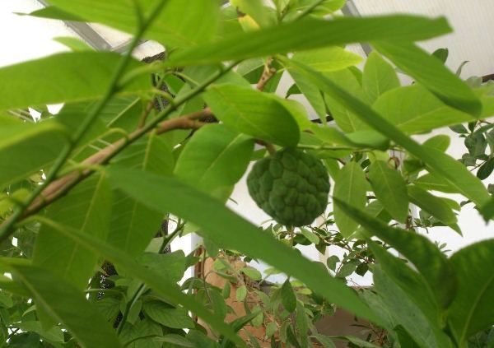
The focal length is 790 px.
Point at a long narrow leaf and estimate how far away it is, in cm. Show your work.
Position in the image: (234, 232)
Opposite edges: (115, 168), (377, 318)
Apparent span = sqrt((377 - 115)**2 + (318 - 168)**2) = 302 px
Physical span ~ 14.9 cm
Depth = focal length * physical span / apparent span = 790 * 14.9 / 302 = 39.0 cm
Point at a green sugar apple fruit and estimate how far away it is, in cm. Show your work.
Position in the image: (290, 187)
Opposite edges: (252, 169), (327, 204)
Apparent span = sqrt((327 - 252)**2 + (204 - 169)**2) = 83 px
Physical span ~ 7.0 cm
Depth = focal length * physical span / apparent span = 790 * 7.0 / 83 = 66.6 cm
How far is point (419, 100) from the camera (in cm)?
60.5
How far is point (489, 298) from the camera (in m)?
0.556
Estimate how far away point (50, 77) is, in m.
0.483
